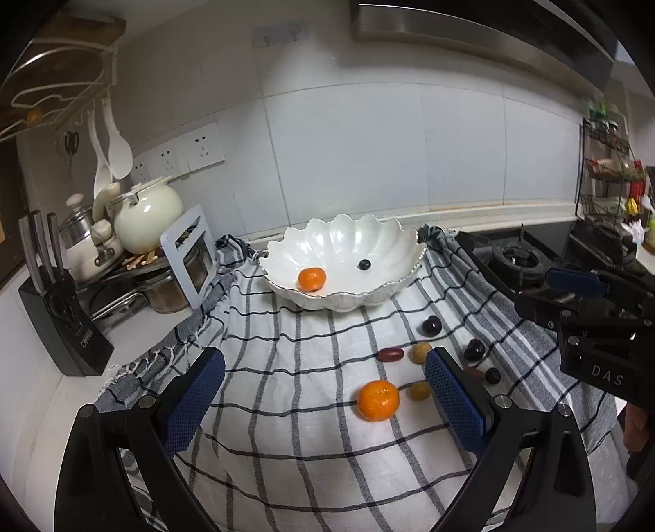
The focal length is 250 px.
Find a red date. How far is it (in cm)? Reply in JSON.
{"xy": [390, 354], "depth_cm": 29.0}
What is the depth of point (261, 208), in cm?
53.4
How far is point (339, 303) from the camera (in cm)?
32.5
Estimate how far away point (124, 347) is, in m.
0.376
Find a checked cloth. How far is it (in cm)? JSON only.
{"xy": [287, 368], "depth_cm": 30.8}
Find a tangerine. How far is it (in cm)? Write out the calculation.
Pixel: (311, 278)
Endpoints: (297, 280), (326, 280)
Size in the image = 326 - 297 = 29 px
True size: about 4.6 cm
Distance = focal length * true size / size in the image = 250 * 4.6 / 29 = 39.7 cm
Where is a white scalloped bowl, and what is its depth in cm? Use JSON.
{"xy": [393, 246], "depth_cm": 47.7}
